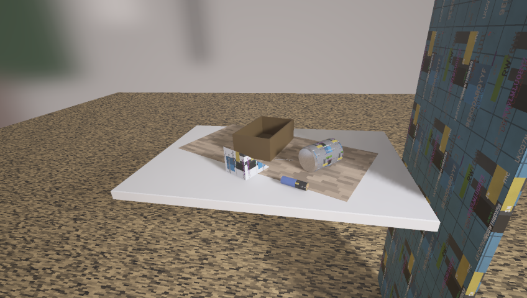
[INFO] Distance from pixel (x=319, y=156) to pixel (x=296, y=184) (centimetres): 10.4
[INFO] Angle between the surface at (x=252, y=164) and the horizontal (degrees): 90
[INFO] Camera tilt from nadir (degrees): 66
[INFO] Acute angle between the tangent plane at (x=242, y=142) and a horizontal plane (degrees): 90
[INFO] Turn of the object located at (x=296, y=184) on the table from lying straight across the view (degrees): 32
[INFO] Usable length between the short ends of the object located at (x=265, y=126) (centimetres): 19.6
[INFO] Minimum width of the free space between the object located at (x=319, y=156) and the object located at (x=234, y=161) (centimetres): 9.0
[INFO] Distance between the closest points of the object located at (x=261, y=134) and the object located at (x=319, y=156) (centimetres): 8.9
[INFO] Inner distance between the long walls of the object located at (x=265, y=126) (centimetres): 12.2
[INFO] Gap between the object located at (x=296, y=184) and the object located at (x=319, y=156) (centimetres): 6.2
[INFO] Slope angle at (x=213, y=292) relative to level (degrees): 0
